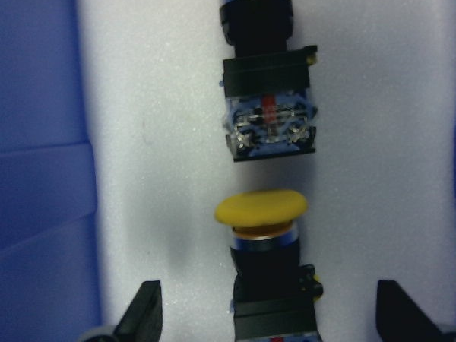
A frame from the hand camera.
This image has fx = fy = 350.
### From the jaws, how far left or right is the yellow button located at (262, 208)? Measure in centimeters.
0.5 left

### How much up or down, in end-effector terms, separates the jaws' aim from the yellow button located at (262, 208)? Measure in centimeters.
4.0 up

